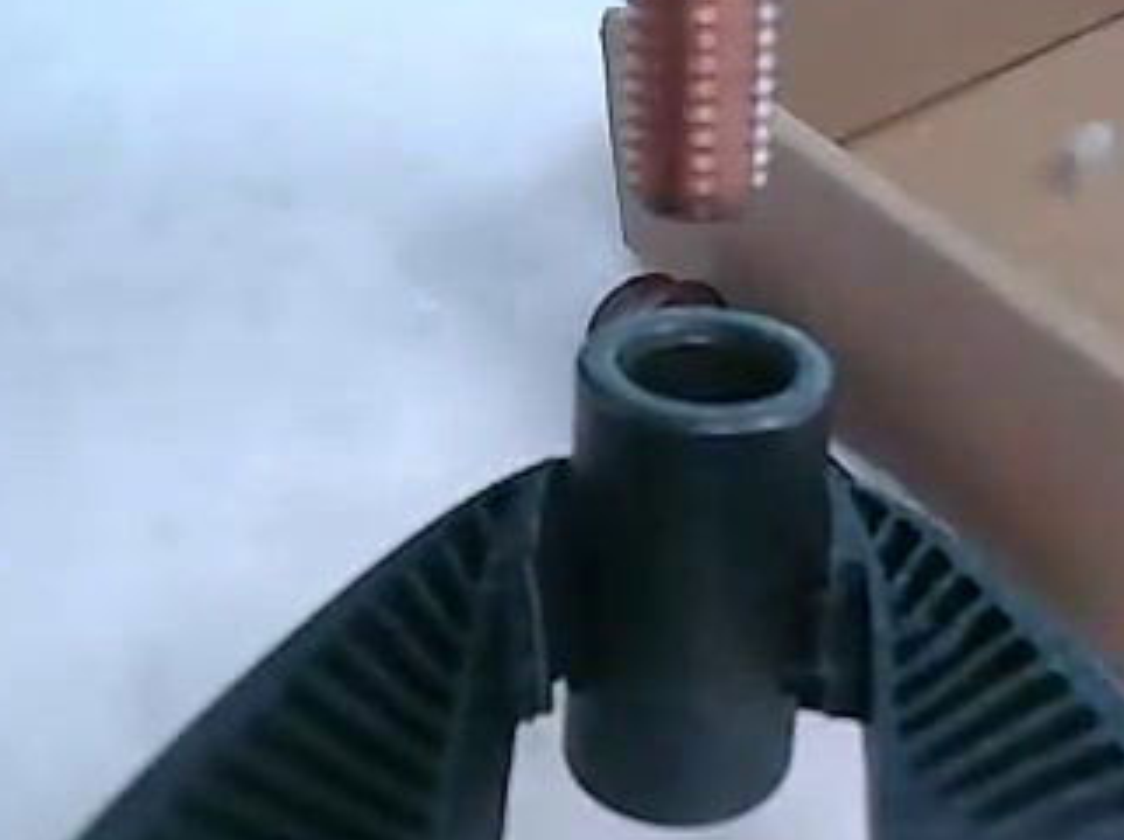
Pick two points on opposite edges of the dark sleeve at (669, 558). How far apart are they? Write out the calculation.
Actual span ≈ 2.1 cm
Edges: (563, 554), (833, 566)
Apparent span = √((833 - 563)² + (566 - 554)²) = 270 px
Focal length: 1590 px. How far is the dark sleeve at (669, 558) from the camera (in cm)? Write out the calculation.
Distance from the camera = focal length × actual span / apparent span = 1590 × 2.1 / 270 = 12.4 cm
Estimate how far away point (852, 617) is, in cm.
11.6
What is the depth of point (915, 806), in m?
0.095
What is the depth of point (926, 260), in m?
0.187
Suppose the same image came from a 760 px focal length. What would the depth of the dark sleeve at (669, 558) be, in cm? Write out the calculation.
Distance from the camera = focal length × actual span / apparent span = 760 × 2.1 / 270 = 5.9 cm
